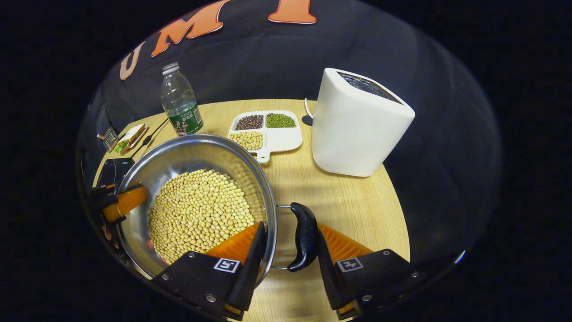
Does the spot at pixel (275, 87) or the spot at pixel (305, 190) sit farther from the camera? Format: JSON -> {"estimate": "spot at pixel (275, 87)"}
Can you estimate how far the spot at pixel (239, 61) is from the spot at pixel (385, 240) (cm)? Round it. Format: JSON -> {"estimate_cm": 65}
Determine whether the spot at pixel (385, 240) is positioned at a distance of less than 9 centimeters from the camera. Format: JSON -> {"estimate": false}
